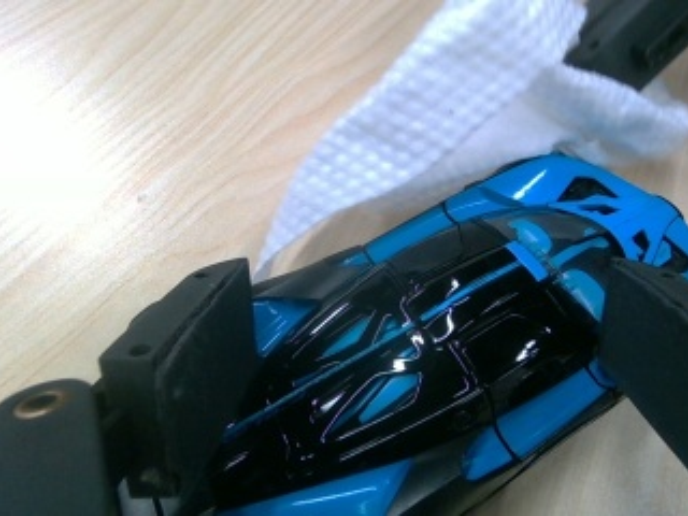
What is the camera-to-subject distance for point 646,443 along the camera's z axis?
10.9cm

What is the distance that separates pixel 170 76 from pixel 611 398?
0.671ft

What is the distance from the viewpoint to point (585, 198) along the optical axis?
0.125 metres

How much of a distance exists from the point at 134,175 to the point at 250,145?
42 millimetres

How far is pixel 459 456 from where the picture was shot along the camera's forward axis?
8.9cm

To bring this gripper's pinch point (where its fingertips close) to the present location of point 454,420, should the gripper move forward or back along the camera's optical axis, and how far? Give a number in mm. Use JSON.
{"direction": "back", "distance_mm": 23}

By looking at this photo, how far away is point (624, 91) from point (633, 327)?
7.8 cm

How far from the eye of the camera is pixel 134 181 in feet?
0.567

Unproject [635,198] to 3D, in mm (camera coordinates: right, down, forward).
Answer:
(82, -17, 125)

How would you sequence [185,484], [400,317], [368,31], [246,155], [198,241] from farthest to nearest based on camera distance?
[368,31], [246,155], [198,241], [400,317], [185,484]

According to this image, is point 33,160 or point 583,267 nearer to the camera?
point 583,267

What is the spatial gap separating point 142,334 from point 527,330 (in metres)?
0.072

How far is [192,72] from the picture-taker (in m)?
0.208

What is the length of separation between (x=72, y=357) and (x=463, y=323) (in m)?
0.108

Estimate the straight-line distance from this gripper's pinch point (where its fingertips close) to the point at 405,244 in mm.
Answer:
12

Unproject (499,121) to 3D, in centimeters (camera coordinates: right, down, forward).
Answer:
(4.3, -3.7, 12.4)

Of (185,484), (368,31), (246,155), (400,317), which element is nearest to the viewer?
(185,484)

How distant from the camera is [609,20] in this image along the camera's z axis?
0.391ft

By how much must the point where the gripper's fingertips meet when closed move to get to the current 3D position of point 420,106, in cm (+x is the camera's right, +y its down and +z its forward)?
(0.1, -4.7, 0.7)

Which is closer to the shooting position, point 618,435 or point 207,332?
point 207,332

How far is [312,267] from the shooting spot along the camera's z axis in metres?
0.110

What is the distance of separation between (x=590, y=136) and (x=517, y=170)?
27 mm

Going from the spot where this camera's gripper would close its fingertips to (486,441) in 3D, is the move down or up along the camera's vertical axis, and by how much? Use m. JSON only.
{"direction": "down", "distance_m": 0.029}

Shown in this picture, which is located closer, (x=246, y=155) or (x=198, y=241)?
(x=198, y=241)

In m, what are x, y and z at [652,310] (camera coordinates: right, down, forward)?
(0.049, 0.008, 0.070)

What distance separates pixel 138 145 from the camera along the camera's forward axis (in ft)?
0.602

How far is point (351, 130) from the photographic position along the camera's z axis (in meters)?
0.124
